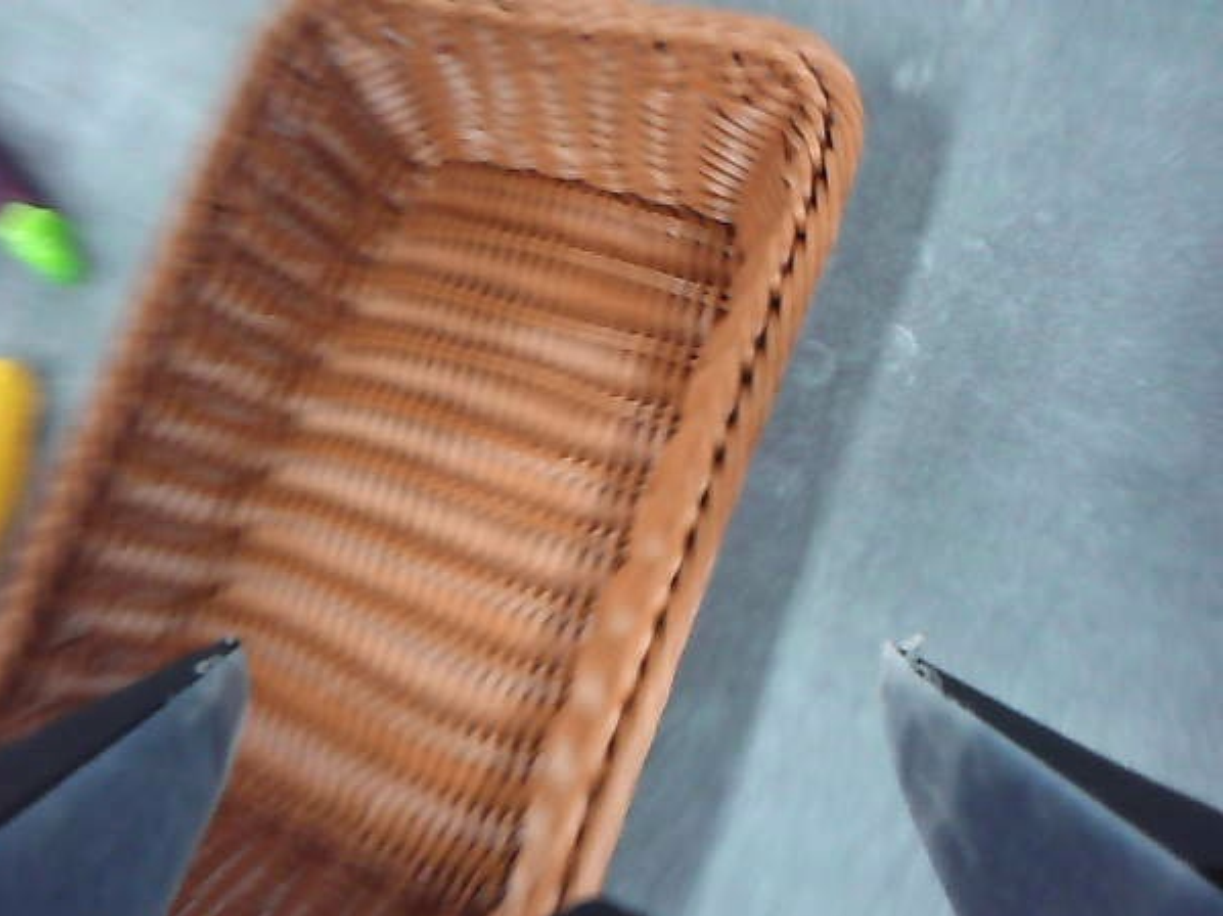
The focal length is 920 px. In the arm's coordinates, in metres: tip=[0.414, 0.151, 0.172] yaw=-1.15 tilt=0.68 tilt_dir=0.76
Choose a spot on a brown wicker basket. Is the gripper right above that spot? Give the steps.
Brown wicker basket: pixel (434, 403)
Going straight down, the gripper lands at: (675, 694)
Error right in the picture ≈ -0.086 m
Error up in the picture ≈ 0.097 m
Picture right, in the arm's axes = (cos(yaw), sin(yaw)) = (cos(-1.15), sin(-1.15)) = (0.408, -0.913)
Picture up, in the arm's axes = (-sin(yaw), cos(yaw)) = (0.913, 0.408)
Move = error right × picture right + error up × picture up = -0.086 × (0.408, -0.913) + 0.097 × (0.913, 0.408) = (0.053, 0.118) m
Goal = tip + move = (0.414, 0.151) + (0.053, 0.118) = (0.467, 0.269) m
Distance to move = √(0.053² + 0.118²) = 0.129 m
Lined up (within 0.02 m)? 0.129 ≥ 0.02, so no
